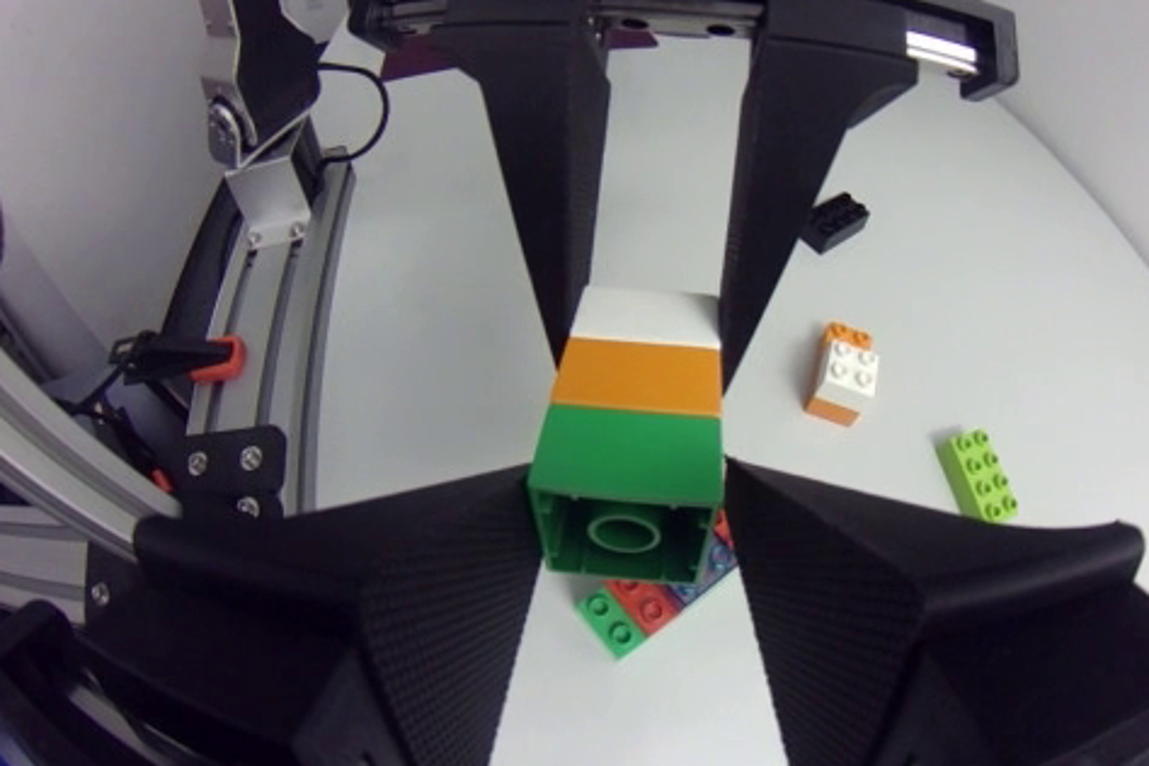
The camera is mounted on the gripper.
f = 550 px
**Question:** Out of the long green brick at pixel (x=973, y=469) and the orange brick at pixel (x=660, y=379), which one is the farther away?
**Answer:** The long green brick

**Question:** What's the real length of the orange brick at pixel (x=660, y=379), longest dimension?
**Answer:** 3.1 cm

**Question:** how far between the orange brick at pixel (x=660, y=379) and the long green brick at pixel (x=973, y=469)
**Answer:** 27.7 cm

